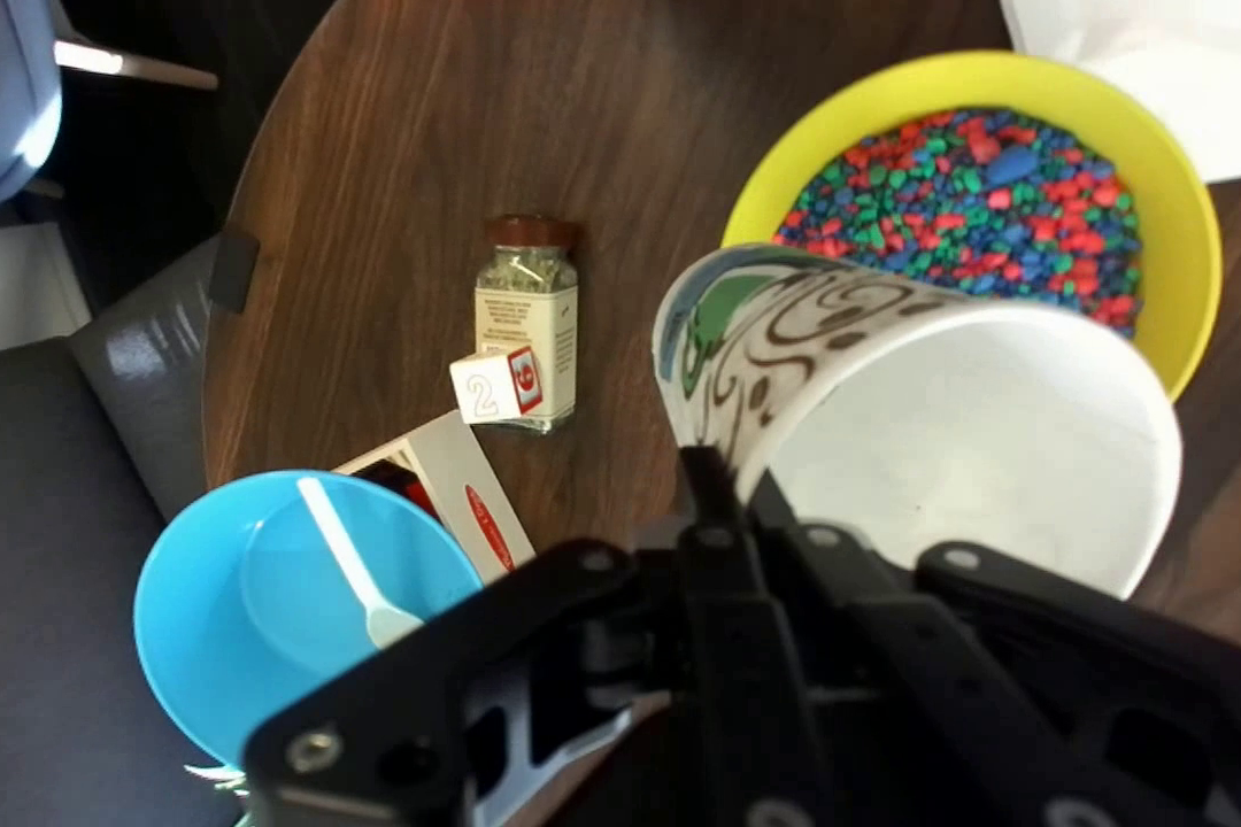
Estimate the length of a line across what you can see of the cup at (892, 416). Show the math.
Physical size ≈ 12.3 cm
Edge pixels: (653, 364), (1178, 480)
Size in pixels = √((1178 − 653)² + (480 − 364)²) = 538 px
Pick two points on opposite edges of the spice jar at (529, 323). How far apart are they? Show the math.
Physical size ≈ 5.0 cm
Edge pixels: (475, 323), (575, 324)
Size in pixels = √((575 − 475)² + (324 − 323)²) = 100 px
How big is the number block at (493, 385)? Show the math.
Physical size ≈ 3.9 cm
Edge pixels: (455, 393), (537, 378)
Size in pixels = √((537 − 455)² + (393 − 378)²) = 83 px
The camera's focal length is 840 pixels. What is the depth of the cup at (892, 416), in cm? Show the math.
Distance = focal length × physical size ÷ size in pixels = 840 × 12.3 ÷ 538 = 19.2 cm
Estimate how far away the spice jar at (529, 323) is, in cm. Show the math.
Distance = focal length × physical size ÷ size in pixels = 840 × 5.0 ÷ 100 = 42.0 cm
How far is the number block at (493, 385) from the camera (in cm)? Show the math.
Distance = focal length × physical size ÷ size in pixels = 840 × 3.9 ÷ 83 = 39.5 cm
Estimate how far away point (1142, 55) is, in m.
0.333
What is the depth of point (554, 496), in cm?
47.9
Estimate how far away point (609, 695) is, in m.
0.123
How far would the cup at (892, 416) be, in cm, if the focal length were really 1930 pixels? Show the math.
Distance = focal length × physical size ÷ size in pixels = 1930 × 12.3 ÷ 538 = 44.1 cm
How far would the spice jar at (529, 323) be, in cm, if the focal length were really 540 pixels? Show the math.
Distance = focal length × physical size ÷ size in pixels = 540 × 5.0 ÷ 100 = 27.0 cm
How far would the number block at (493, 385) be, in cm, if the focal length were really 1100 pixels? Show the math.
Distance = focal length × physical size ÷ size in pixels = 1100 × 3.9 ÷ 83 = 51.7 cm
